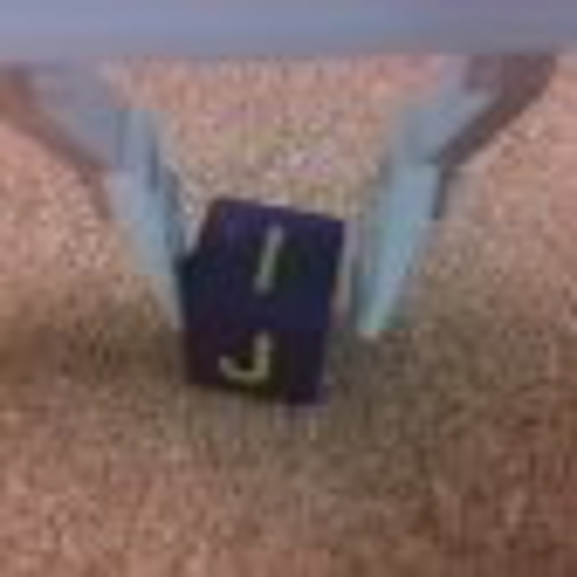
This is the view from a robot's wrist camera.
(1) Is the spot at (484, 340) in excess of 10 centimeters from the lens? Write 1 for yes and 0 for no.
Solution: 1
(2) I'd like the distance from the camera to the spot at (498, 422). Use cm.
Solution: The spot at (498, 422) sits about 18.6 centimeters away.
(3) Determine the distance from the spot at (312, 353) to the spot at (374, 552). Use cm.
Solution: Around 4.8 centimeters.
